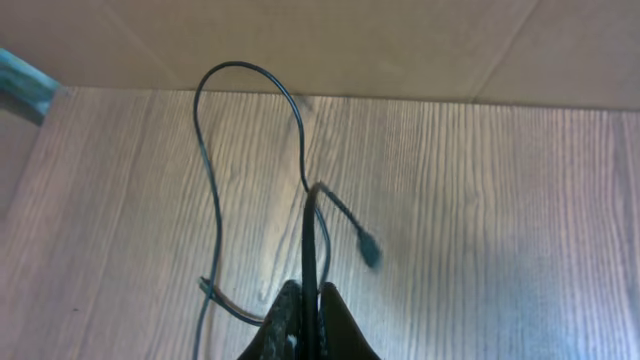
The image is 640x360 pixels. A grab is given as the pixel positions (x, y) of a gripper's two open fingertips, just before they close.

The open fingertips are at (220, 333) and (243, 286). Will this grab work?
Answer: Yes

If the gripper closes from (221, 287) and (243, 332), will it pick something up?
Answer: No

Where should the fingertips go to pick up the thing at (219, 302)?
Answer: [[228, 323], [240, 300]]

